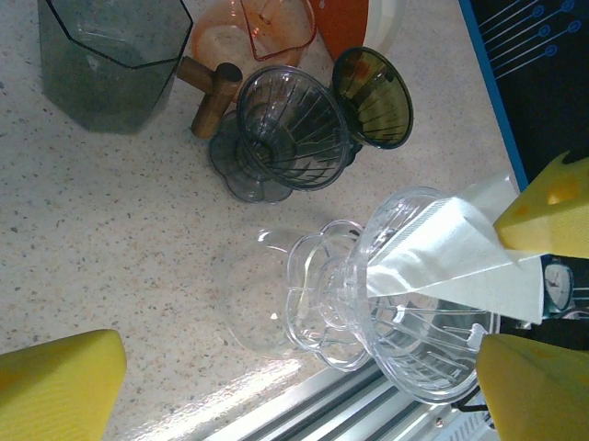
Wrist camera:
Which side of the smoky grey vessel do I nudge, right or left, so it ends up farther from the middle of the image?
right
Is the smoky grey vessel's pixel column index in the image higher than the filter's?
no
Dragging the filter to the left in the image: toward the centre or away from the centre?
toward the centre
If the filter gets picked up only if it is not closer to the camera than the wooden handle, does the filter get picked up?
no
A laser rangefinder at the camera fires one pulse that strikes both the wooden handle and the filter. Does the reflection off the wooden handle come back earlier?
no
